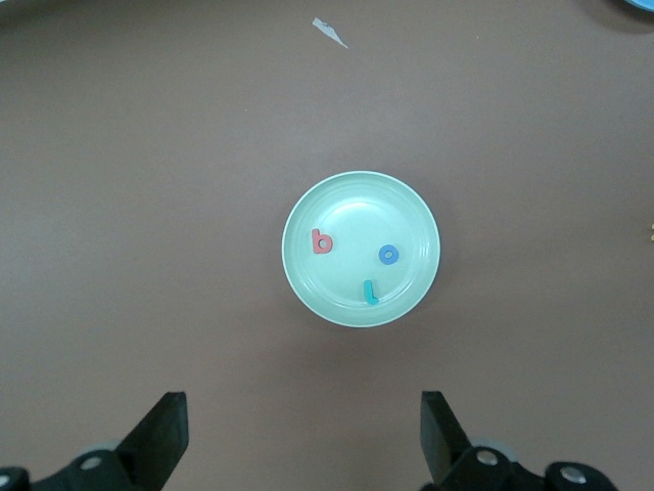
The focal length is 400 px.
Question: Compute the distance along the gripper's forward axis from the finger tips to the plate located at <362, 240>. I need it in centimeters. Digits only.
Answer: 35.6

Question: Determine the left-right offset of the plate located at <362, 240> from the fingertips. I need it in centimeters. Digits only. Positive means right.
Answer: +5.1

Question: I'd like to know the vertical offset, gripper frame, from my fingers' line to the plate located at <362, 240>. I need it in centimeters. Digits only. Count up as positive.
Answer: +4.3

